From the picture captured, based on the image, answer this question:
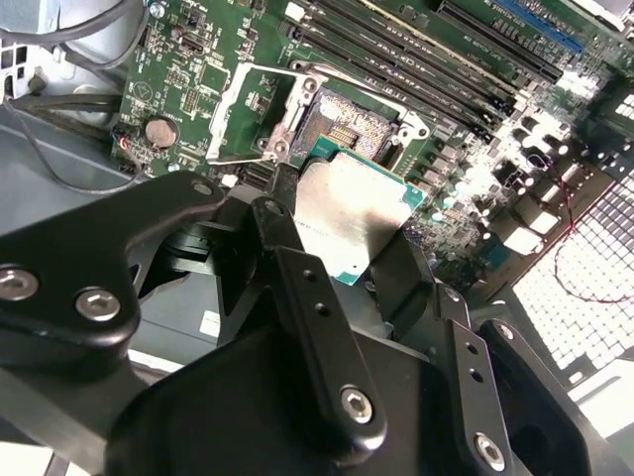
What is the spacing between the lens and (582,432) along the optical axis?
87 mm

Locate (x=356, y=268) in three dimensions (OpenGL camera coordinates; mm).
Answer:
(17, -13, -164)

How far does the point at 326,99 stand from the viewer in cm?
25.4

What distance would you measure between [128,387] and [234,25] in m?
0.228

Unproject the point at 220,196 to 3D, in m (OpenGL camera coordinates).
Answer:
(-0.027, 0.011, -0.111)

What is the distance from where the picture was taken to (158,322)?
19.8 cm

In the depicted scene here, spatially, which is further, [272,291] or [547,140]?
[547,140]

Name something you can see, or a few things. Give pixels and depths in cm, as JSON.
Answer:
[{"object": "cpu", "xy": [352, 213], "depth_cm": 14.9}]

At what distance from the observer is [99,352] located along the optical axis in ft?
0.193

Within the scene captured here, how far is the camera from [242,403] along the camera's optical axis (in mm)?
64

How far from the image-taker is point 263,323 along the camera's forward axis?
0.288 feet

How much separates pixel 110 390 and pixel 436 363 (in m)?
0.070

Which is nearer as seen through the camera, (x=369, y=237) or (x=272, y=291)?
(x=272, y=291)

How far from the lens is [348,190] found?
145 mm

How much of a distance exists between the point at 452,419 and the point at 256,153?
0.771 feet

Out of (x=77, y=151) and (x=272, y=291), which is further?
(x=77, y=151)

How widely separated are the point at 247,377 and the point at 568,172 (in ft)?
0.922

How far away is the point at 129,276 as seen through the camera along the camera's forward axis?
0.232 ft
